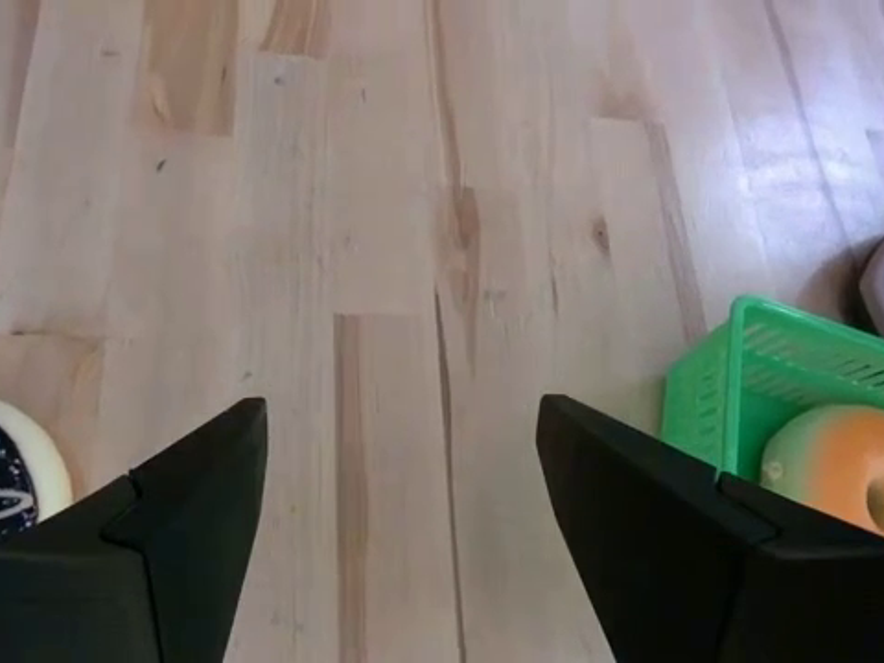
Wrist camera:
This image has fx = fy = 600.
Suppose a robot drags the green basket at column 781, row 361 a little to the right. Relative to the image, is that away from the centre or toward the centre? Answer: away from the centre
For a grab at the centre of this view, which way would the grab be too far relative to the green basket at column 781, row 361, right or left? Answer: left
Would a sideways shift to the camera's right take the gripper away from or toward the donut at column 855, row 463? Answer: toward
In an image editor, if I drag the gripper horizontally until it overlaps the donut at column 855, row 463, which direction, left or right, do I drag? Answer: right
